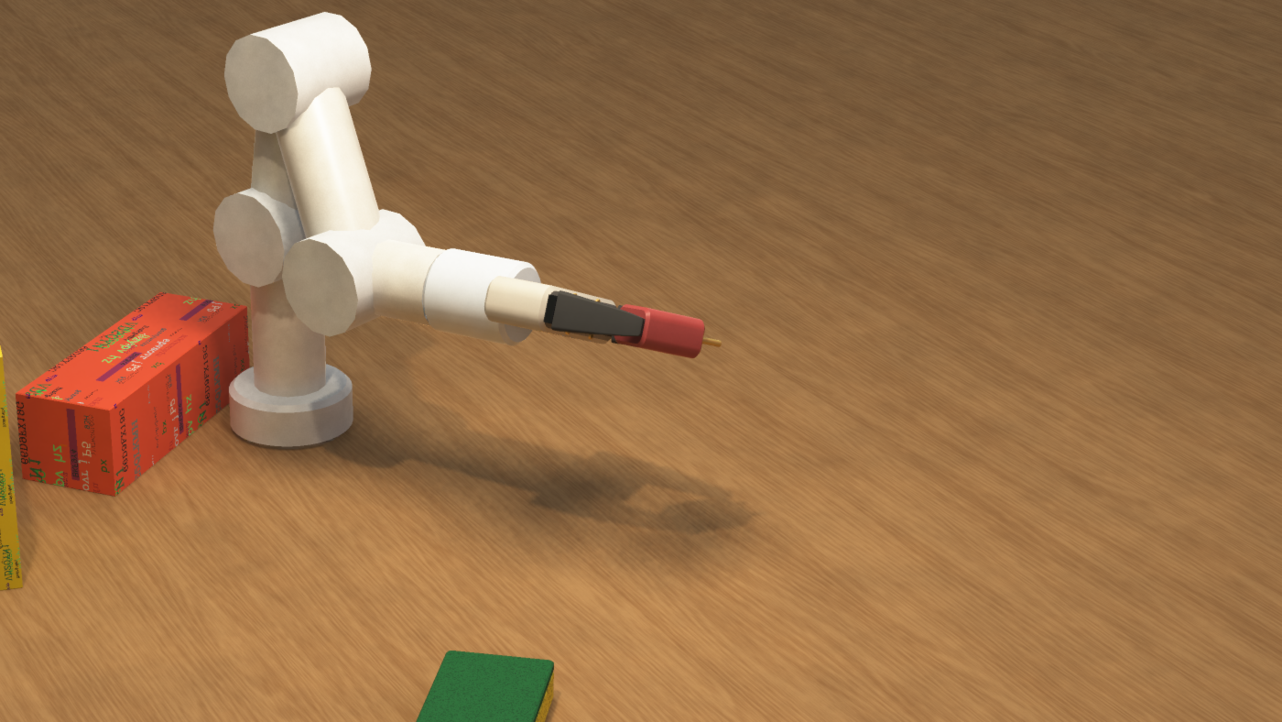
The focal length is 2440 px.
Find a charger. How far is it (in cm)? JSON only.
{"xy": [668, 333], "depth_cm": 154.6}
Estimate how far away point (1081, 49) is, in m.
2.776
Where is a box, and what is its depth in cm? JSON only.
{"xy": [131, 393], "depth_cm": 169.6}
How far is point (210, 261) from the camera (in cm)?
211.0
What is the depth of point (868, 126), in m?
2.499
